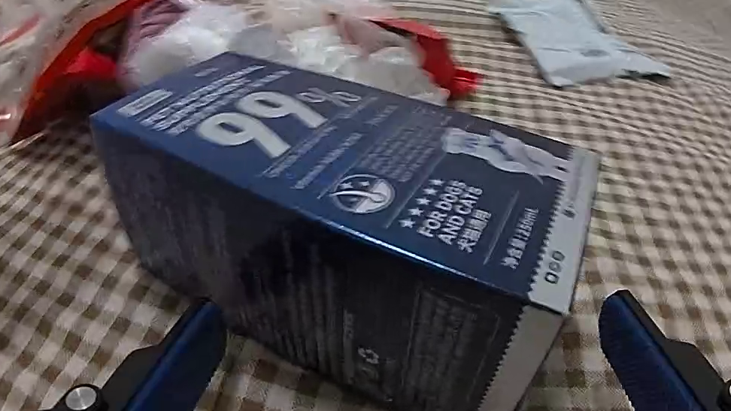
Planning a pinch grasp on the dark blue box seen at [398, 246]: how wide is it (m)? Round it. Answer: 0.08 meters.
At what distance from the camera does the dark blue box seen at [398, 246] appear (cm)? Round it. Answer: 8 centimeters.
